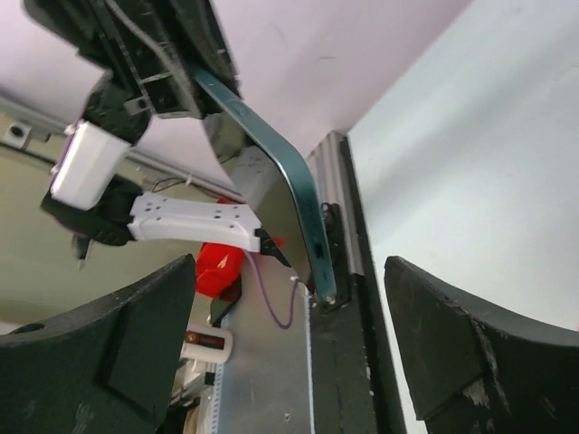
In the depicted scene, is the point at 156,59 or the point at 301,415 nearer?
the point at 156,59

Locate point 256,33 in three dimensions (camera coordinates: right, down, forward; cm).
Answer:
(-6.1, -31.5, 63.2)

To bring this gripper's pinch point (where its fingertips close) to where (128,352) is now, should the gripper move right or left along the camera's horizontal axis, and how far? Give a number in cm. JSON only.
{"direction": "left", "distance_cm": 3.9}

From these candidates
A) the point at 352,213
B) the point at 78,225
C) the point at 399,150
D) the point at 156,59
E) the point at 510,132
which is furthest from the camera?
the point at 352,213

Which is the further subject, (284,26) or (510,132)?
(284,26)

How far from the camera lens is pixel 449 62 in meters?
0.54

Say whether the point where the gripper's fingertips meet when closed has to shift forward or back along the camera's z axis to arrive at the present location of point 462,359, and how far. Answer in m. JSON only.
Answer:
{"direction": "back", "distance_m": 0.071}

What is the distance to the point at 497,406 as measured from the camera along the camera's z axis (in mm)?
67

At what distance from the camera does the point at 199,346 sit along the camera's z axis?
0.76 metres

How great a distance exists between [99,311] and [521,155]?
1.418 ft

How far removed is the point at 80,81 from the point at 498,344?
822 mm

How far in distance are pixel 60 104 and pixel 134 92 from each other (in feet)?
2.08

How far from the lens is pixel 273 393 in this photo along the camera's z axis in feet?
1.99

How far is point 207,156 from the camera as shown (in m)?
0.84

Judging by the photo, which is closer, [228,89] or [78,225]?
[228,89]

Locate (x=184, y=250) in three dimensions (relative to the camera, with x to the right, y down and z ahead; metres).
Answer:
(-0.318, 0.119, 1.051)

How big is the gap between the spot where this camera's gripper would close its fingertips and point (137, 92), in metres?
0.17

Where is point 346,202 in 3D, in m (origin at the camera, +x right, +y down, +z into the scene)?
(0.099, -0.015, 0.637)

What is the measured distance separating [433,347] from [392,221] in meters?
0.44

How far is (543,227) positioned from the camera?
339 mm

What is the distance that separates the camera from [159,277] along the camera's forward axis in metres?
0.11

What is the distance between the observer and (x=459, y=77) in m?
0.51

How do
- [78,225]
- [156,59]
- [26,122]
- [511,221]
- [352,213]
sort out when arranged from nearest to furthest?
[156,59] < [511,221] < [78,225] < [352,213] < [26,122]

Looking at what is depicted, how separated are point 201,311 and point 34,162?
553 mm

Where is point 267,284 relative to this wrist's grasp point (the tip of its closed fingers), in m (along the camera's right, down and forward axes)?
(-0.051, 0.144, 0.626)

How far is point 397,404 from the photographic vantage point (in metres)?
0.40

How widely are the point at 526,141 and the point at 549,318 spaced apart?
0.19 metres
